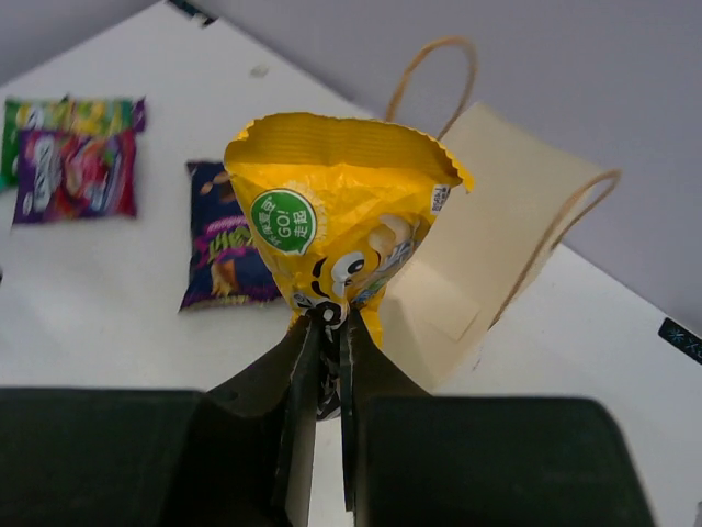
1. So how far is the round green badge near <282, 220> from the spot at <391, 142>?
3.4 cm.
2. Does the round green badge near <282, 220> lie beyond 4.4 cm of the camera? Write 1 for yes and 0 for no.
1
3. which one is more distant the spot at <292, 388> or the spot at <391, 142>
The spot at <391, 142>.
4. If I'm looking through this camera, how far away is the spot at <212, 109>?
68.1 cm.
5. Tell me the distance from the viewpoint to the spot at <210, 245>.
51.8 cm.
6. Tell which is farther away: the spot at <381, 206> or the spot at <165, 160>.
The spot at <165, 160>.
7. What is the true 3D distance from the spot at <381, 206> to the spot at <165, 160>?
60.8 cm.
